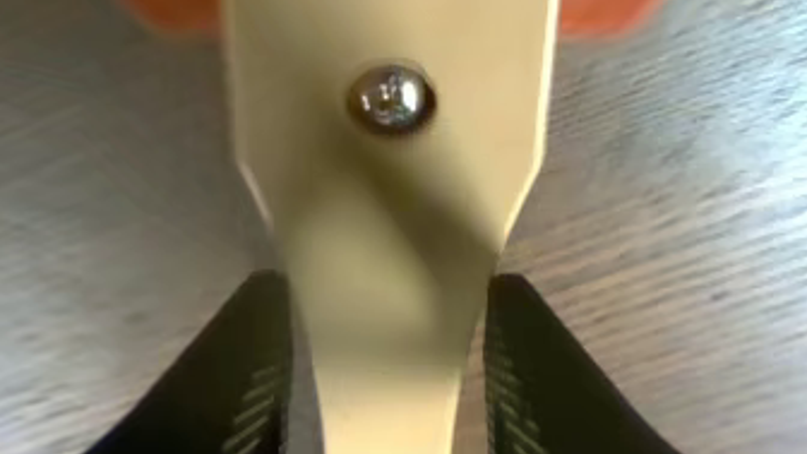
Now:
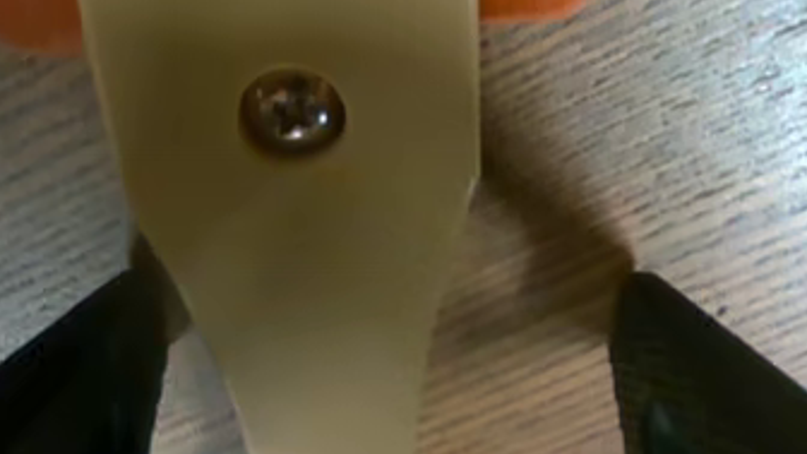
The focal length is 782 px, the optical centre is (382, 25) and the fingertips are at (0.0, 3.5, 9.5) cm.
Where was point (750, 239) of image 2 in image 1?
[751, 234]
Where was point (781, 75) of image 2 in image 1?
[791, 98]
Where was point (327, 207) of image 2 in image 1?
[411, 181]
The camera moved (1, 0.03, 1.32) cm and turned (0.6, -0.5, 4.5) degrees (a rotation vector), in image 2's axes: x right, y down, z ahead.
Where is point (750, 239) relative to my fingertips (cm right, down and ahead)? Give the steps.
In image 1: (751, 234)
Lens distortion: small
With the camera's turn undone = (751, 234) rotated by (-0.6, 0.5, -4.5) degrees = (776, 214)
Parallax in x = 776 − 750 = 26 px
Pixels from centre = 776 − 382 = 394 px
Depth = (focal length × move right − pixels from centre × move ahead) ÷ parallax = (782 × 1 − 394 × 1.32) ÷ 26 = (782 − 520.08) ÷ 26 = 261.92 ÷ 26 = 10.1 cm
Right of the camera = (x − centre x) × depth ÷ focal length = (750 − 382) × 10.1 ÷ 782 = 4.8 cm
Down from the camera = (y − centre y) × depth ÷ focal length = (239 − 25) × 10.1 ÷ 782 = 2.8 cm
From the fingertips = (right, down, depth) − fingertips = (4.8, 2.8, 10.1) − (0.0, 3.5, 9.5) = (4.8, -0.7, 0.6) cm
Between the fingers? maybe
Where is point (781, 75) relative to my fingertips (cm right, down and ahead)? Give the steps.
In image 1: (791, 98)
Lens distortion: small
With the camera's turn undone = (791, 98) rotated by (-0.6, 0.5, -4.5) degrees = (805, 74)
Parallax in x = 805 − 781 = 24 px
Pixels from centre = 805 − 382 = 423 px
Depth = (focal length × move right − pixels from centre × move ahead) ÷ parallax = (782 × 1 − 423 × 1.32) ÷ 24 = (782 − 558.36) ÷ 24 = 223.64 ÷ 24 = 9.3 cm
Right of the camera = (x − centre x) × depth ÷ focal length = (781 − 382) × 9.3 ÷ 782 = 4.7 cm
Down from the camera = (y − centre y) × depth ÷ focal length = (75 − 25) × 9.3 ÷ 782 = 0.6 cm
From the fingertips = (right, down, depth) − fingertips = (4.7, 0.6, 9.3) − (0.0, 3.5, 9.5) = (4.7, -2.9, -0.2) cm
Between the fingers? no
